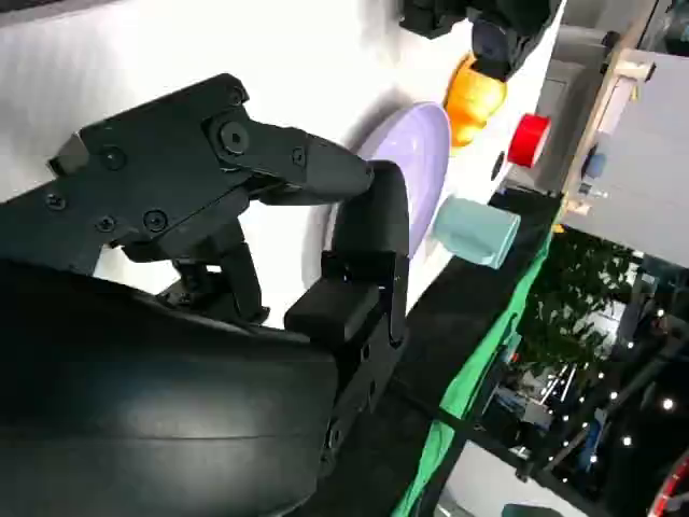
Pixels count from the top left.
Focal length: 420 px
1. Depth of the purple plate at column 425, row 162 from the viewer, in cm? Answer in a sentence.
The range from the camera to the purple plate at column 425, row 162 is 41.9 cm.
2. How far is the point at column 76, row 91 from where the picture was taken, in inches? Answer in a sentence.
The estimated depth of the point at column 76, row 91 from the camera is 5.7 in.
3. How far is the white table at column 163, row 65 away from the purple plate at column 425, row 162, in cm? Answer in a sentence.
The white table at column 163, row 65 and the purple plate at column 425, row 162 sit about 29.7 cm from each other.
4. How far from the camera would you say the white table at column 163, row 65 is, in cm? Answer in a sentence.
The range from the camera to the white table at column 163, row 65 is 16.6 cm.
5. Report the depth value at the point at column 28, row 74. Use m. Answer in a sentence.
From where the picture was taken, the point at column 28, row 74 is about 0.131 m away.
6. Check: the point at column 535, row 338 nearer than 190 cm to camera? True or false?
false
